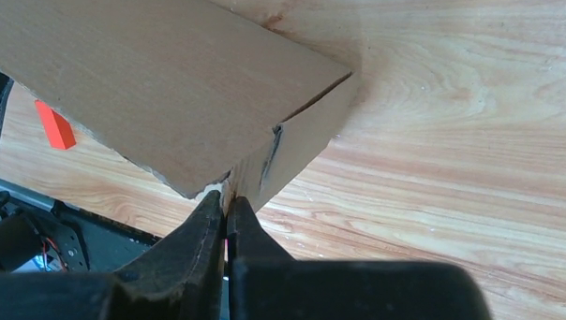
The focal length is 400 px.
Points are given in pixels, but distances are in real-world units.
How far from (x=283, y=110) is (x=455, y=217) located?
13.8 centimetres

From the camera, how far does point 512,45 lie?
7.50 inches

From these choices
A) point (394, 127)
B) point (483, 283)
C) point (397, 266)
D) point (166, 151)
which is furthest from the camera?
point (483, 283)

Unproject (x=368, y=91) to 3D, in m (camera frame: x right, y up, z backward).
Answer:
(0.047, 0.039, -0.229)

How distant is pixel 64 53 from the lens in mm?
145

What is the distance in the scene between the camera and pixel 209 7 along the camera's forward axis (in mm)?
236

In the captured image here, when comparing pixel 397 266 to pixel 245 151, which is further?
pixel 245 151

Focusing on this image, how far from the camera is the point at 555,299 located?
23.7cm

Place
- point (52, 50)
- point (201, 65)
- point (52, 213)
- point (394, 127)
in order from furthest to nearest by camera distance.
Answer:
1. point (52, 213)
2. point (394, 127)
3. point (201, 65)
4. point (52, 50)

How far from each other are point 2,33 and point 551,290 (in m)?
0.297

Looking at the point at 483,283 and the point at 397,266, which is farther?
the point at 483,283

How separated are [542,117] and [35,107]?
0.419 meters

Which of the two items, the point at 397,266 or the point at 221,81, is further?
the point at 221,81

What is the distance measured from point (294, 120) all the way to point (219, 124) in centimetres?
3.5

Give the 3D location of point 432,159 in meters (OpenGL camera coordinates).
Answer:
(0.082, 0.000, -0.231)

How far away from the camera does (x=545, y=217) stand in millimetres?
219

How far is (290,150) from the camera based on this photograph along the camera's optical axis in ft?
0.562

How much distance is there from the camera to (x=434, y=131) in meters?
0.224

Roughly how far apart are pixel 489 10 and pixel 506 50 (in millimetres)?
20

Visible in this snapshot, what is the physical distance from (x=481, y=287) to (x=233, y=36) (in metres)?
0.207

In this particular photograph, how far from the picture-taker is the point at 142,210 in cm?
37.9

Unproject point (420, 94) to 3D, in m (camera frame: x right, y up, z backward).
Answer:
(0.071, 0.034, -0.218)

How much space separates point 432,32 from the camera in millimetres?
202
